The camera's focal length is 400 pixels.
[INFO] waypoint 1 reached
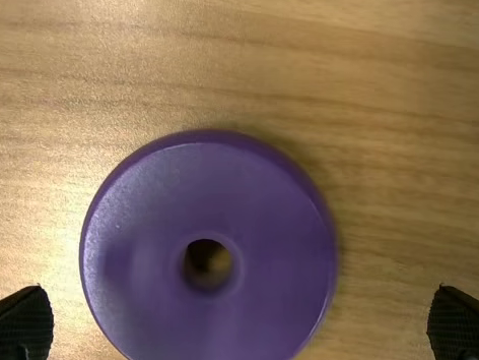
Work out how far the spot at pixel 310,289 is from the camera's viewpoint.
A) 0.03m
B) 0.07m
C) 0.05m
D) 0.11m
D
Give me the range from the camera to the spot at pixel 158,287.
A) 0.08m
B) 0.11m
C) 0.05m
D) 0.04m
B
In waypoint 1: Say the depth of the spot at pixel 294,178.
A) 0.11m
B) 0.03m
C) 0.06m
A
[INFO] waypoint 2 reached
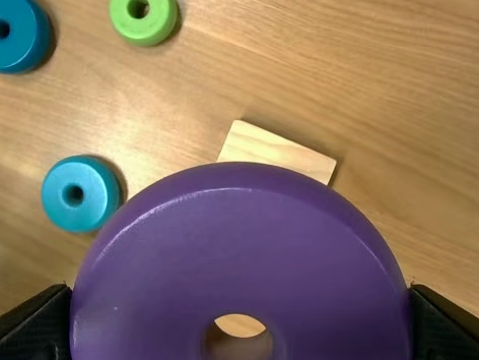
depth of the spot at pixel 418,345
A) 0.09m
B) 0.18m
A
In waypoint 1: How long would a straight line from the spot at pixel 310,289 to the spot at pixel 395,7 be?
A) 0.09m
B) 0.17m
A
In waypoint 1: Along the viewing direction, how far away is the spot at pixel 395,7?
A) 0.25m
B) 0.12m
B
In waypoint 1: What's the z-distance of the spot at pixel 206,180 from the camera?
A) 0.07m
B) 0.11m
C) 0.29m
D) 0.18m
B
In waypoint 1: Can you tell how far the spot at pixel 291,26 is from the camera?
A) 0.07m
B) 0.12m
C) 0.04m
B
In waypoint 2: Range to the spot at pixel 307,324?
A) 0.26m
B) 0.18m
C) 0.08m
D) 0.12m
C
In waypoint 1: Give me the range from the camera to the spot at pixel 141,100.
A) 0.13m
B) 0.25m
A
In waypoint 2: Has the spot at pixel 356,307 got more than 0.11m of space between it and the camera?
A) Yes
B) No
B
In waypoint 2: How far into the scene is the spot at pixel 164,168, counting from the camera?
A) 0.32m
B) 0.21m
A
